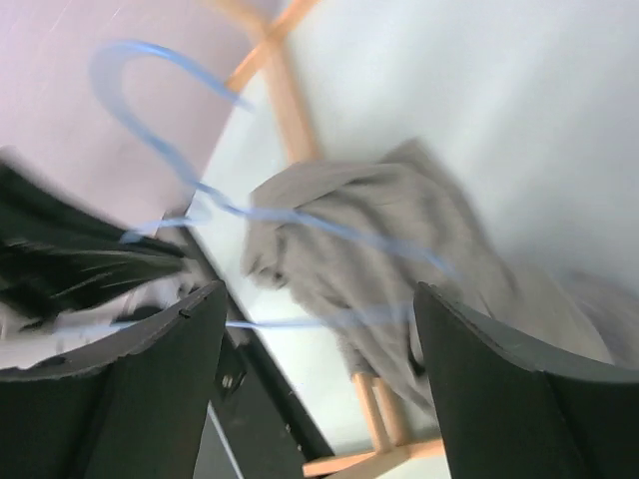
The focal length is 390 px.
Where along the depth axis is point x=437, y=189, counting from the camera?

approximately 38.3 centimeters

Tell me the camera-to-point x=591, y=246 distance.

approximately 30.2 centimeters

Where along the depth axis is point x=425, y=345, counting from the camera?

approximately 13.4 centimeters

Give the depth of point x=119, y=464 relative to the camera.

approximately 7.5 centimeters

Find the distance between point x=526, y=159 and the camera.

approximately 34.4 centimeters

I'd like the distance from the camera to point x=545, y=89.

approximately 34.1 centimeters

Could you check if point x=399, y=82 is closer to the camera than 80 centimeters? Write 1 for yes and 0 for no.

1

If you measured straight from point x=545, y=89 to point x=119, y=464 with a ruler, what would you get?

approximately 39.8 centimeters

